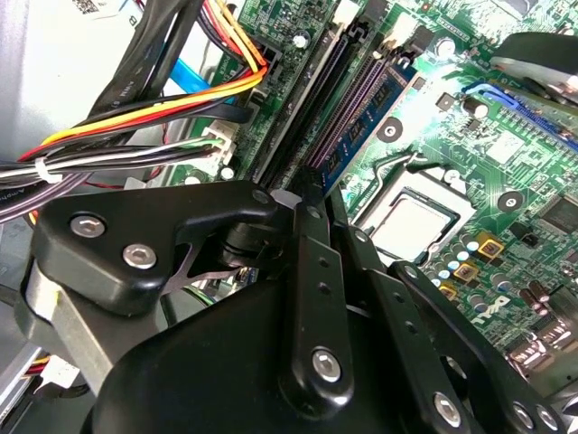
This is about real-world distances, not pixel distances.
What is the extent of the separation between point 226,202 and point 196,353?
0.050m

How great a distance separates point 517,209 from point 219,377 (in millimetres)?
179

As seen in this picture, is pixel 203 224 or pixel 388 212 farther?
pixel 388 212

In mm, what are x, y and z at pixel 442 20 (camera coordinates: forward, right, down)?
(140, 61, -76)

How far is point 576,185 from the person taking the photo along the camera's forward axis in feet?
0.571

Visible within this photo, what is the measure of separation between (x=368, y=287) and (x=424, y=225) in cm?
9.4

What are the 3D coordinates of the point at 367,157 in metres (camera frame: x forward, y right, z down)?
(0.171, 0.038, -0.027)

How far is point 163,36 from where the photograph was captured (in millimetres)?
98

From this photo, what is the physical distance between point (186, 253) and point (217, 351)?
0.133ft

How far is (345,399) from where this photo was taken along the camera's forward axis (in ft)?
0.207

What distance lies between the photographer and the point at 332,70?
5.70 inches

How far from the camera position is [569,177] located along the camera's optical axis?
17.2 centimetres

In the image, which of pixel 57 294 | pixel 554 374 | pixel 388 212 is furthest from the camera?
pixel 554 374

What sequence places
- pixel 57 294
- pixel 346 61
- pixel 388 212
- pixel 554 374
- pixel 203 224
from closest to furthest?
1. pixel 57 294
2. pixel 203 224
3. pixel 346 61
4. pixel 388 212
5. pixel 554 374

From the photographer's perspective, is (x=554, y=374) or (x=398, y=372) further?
(x=554, y=374)

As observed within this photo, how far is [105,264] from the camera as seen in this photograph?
0.223ft

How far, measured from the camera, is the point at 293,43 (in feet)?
0.446

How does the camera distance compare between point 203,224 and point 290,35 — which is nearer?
point 203,224

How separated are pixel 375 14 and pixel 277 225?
0.267 ft

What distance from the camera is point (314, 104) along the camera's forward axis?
15.2cm

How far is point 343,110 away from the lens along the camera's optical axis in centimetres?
15.5

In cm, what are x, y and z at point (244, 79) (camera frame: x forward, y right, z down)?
(12.2, -1.5, -4.6)

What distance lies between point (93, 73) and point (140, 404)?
171 millimetres
